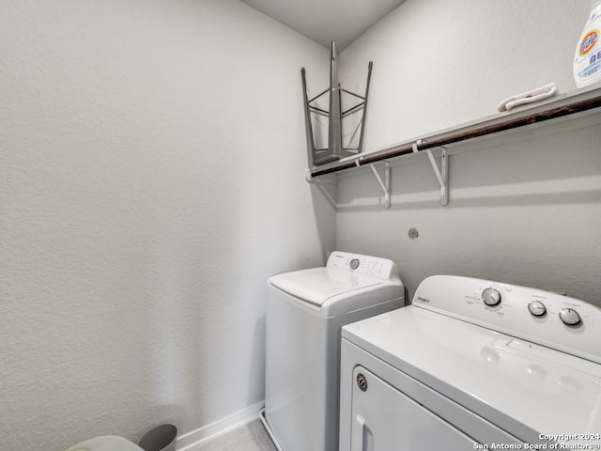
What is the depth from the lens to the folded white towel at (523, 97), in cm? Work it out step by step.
Opposite edges: (497, 108), (557, 88)
Physical size parallel to the image plane ≈ 23.9 cm
Size in pixels = √((557 − 497)² + (108 − 88)²) = 63 px
Focal length ≈ 230 px
Depth = focal length × physical size / size in pixels = 230 × 23.9 / 63 = 87.3 cm
